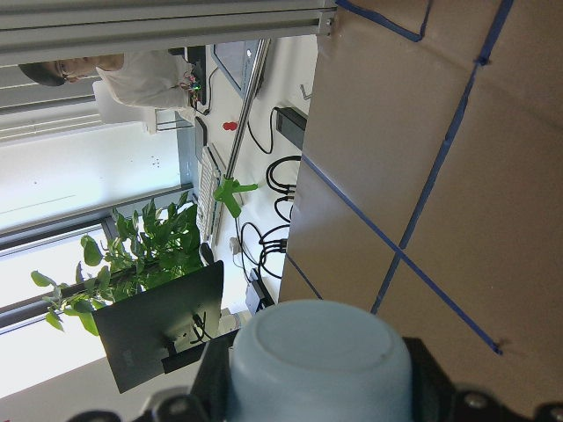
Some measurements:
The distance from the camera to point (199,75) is 114.4 centimetres.
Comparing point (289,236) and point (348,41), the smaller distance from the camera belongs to point (348,41).
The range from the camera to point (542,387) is 40.6 centimetres.
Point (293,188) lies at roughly 81.1 centimetres from the camera.
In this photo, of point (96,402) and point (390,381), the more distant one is point (96,402).
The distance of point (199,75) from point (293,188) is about 53.8 centimetres.
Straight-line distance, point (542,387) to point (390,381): 39.3 centimetres.
